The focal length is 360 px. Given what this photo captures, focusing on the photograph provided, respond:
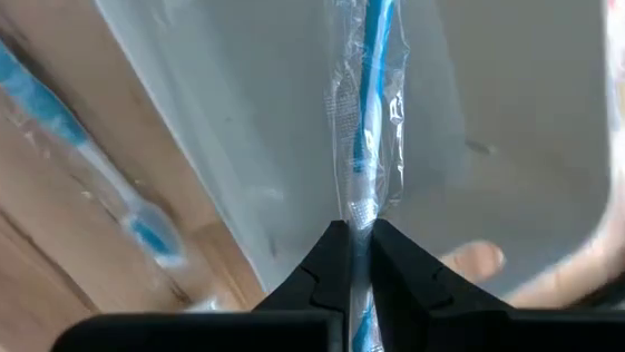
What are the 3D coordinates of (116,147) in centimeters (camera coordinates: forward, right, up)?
(16.1, -8.5, 1.2)

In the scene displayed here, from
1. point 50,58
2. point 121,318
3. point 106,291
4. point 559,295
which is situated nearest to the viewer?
point 121,318

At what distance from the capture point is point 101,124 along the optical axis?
156 mm

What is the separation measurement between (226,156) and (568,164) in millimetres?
145

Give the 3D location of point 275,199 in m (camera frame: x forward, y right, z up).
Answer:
(0.186, -0.018, -0.012)

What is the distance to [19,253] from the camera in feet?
0.543

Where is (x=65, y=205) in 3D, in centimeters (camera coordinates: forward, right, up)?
(16.4, -10.9, -1.3)

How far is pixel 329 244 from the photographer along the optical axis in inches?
3.35

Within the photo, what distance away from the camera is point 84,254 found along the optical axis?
0.173m

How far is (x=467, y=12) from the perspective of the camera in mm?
169

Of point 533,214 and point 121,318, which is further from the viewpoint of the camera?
point 533,214

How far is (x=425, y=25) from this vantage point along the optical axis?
0.176m

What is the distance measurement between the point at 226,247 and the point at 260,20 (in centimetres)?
11.2

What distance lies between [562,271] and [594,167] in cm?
18.8

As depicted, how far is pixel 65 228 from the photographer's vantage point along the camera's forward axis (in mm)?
167

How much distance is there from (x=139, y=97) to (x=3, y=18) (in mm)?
50

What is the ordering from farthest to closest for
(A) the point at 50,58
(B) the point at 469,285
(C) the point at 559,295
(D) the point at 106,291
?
1. (C) the point at 559,295
2. (D) the point at 106,291
3. (A) the point at 50,58
4. (B) the point at 469,285

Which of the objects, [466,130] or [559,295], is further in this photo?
[559,295]

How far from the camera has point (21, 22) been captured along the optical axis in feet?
0.450

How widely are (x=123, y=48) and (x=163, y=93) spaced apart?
2.2 centimetres

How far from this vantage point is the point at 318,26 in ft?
0.539

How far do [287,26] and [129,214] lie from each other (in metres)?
0.113

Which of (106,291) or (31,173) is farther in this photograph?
(106,291)
